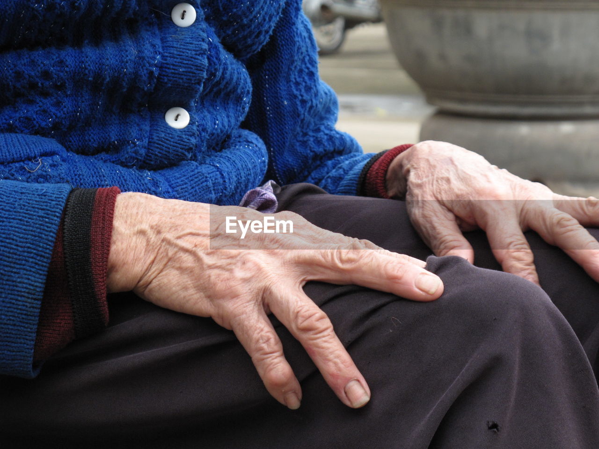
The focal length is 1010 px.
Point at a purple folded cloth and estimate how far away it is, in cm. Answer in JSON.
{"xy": [262, 198], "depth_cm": 67.7}
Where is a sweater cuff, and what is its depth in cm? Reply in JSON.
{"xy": [78, 271], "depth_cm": 51.8}
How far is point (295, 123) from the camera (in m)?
0.757
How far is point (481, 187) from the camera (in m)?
0.667
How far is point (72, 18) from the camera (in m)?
0.578
